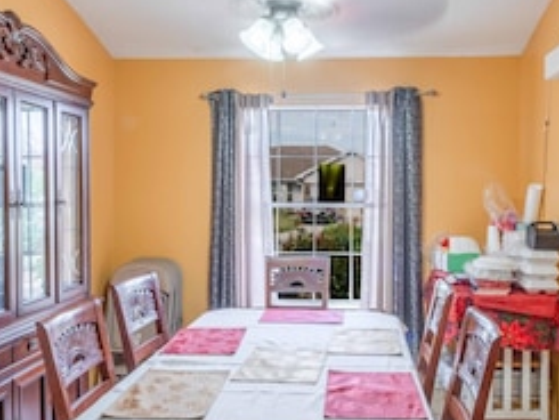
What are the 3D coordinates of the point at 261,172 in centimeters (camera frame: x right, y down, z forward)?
(-11, -29, 444)

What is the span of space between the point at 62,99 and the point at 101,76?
1354 mm

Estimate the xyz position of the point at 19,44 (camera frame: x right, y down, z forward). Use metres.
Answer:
(-1.14, -0.74, 2.68)

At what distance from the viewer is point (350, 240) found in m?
4.51

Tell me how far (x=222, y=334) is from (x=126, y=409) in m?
0.86

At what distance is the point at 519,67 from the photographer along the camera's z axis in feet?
13.8

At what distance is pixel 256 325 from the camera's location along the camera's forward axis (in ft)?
9.38

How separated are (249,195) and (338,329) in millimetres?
1926

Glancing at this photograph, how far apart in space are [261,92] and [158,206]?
3.92 feet

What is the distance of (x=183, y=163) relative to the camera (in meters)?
4.56

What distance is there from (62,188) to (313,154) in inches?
77.3

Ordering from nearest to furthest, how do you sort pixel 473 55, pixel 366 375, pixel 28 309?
1. pixel 366 375
2. pixel 28 309
3. pixel 473 55

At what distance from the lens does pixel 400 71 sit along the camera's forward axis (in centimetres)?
432

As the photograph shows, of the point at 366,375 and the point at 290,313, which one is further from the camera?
the point at 290,313

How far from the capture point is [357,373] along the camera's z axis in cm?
211

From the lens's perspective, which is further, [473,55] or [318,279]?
[473,55]

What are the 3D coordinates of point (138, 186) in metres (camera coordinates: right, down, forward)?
(-1.07, -0.19, 4.62)

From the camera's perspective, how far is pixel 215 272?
4.45 meters

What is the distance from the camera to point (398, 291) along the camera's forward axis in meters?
4.23

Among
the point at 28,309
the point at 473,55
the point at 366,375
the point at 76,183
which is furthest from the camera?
the point at 473,55

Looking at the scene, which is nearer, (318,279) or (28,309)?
(28,309)

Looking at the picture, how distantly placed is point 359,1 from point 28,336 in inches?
104

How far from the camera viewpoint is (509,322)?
10.4ft
